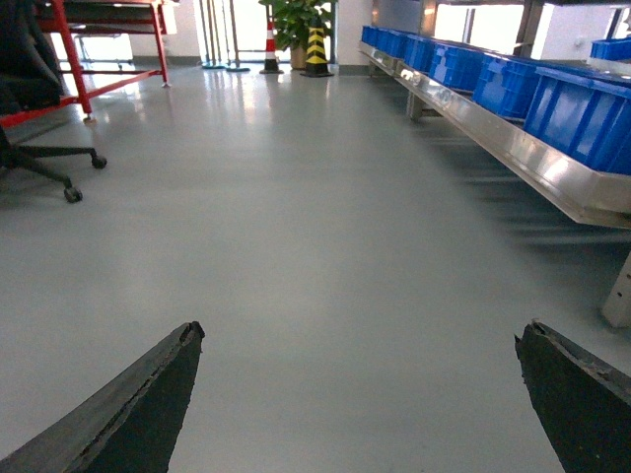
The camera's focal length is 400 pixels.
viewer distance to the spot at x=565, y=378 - 8.2 centimeters
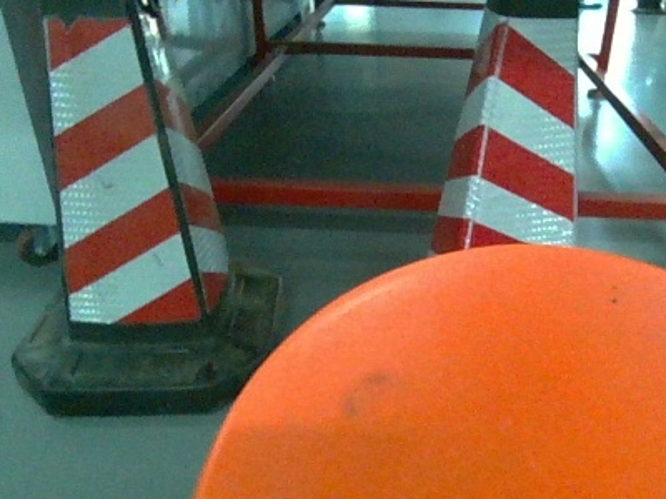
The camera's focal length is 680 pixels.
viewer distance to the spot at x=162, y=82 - 89.9 centimeters
